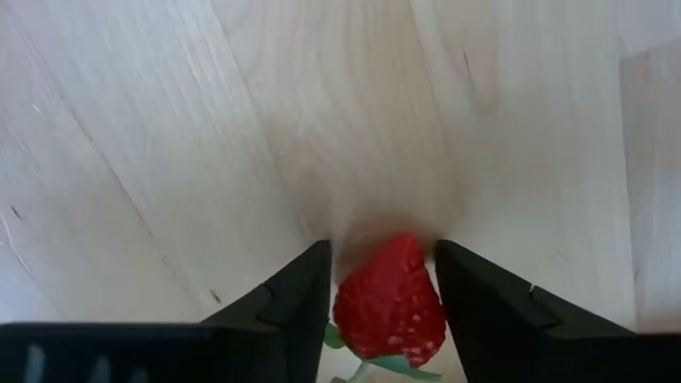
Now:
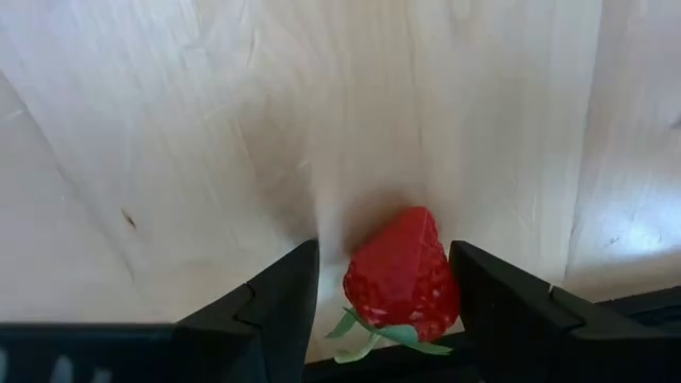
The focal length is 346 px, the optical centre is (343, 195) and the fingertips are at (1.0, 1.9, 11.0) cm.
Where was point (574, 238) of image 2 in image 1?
[639, 285]
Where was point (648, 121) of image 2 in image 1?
out of view
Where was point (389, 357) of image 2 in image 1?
out of view
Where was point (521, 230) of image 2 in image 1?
[575, 275]
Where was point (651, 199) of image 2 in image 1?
out of view
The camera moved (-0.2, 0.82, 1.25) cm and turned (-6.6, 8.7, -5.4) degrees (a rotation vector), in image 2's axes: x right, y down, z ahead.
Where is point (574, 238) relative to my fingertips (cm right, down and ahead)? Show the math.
In image 1: (639, 285)
Lens distortion: small
With the camera's turn undone = (639, 285) rotated by (6.6, -8.7, 5.4) degrees = (546, 258)
Disparity in x = 546 − 574 = -28 px
Pixels from centre = 546 − 343 = 203 px
Depth = (focal length × move right − pixels from centre × move ahead) / disparity = (346 × (-0.2) − 203 × 1.25) / (-28) = (-69.2 − 253.75) / (-28) = -322.95 / (-28) = 11.5 cm
Right of the camera = (x − centre x) × depth / focal length = (574 − 343) × 11.5 / 346 = 7.7 cm
Down from the camera = (y − centre y) × depth / focal length = (238 − 195) × 11.5 / 346 = 1.4 cm
Offset = (right, down, depth) − fingertips = (7.7, 1.4, 11.5) − (1.0, 1.9, 11.0) = (6.7, -0.5, 0.5) cm
If I closed now, would that point be between the fingertips? no
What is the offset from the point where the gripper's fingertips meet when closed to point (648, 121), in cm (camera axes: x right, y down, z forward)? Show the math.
In image 1: out of view, so can't triangulate
Depth by eye ≈ 9.7 cm
Right of the camera = (x − centre x) × depth / focal length = (648 − 343) × 9.7 / 346 = 8.6 cm
Down from the camera = (y − centre y) × depth / focal length = (121 − 195) × 9.7 / 346 = -2.1 cm
Offset = (right, down, depth) − fingertips = (8.6, -2.1, 9.7) − (1.0, 1.9, 11.0) = (7.6, -4.0, -1.3) cm
If I closed now, would that point be between the fingertips? no
